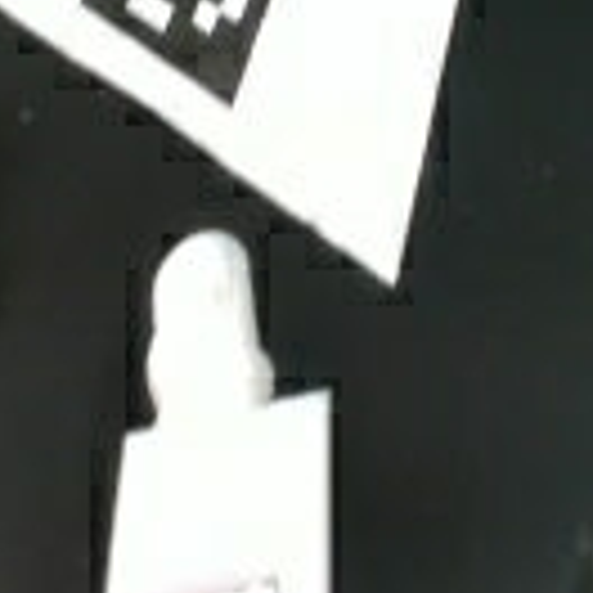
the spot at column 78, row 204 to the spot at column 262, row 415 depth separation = 0.052 m.
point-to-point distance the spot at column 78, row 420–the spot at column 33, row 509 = 0.014 m.
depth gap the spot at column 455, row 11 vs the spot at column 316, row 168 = 0.029 m.
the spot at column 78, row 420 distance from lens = 0.153 m.
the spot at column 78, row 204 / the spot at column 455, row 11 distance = 0.117 m.
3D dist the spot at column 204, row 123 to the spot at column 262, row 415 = 0.079 m.
